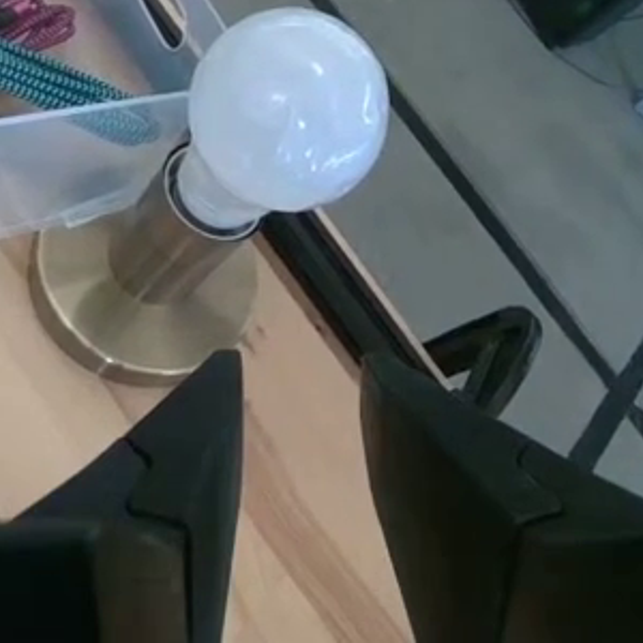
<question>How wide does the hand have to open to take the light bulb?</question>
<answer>approx. 5.6 cm</answer>
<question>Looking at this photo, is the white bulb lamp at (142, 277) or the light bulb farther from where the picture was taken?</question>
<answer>the white bulb lamp</answer>
